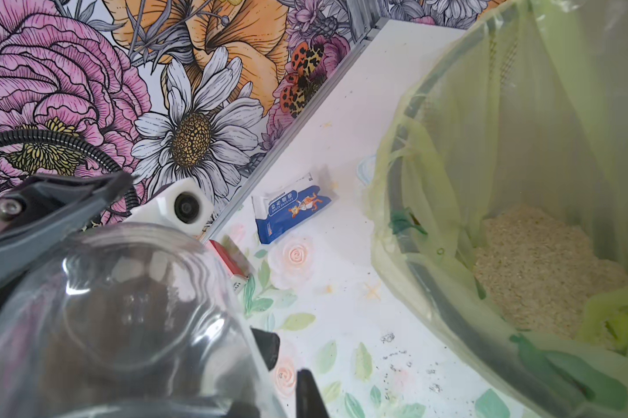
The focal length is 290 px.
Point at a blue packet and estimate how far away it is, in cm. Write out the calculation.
Pixel: (281, 210)
Edges: (256, 223), (318, 182)
Size in pixels = √((318 − 256)² + (223 − 182)²) = 74 px
True size ≈ 12.9 cm
Depth = focal length × true size ÷ size in pixels = 290 × 12.9 ÷ 74 = 50.6 cm
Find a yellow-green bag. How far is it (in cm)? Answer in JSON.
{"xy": [552, 117], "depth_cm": 20.6}
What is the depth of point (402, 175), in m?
0.174
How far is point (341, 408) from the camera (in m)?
0.377
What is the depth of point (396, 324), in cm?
38.2
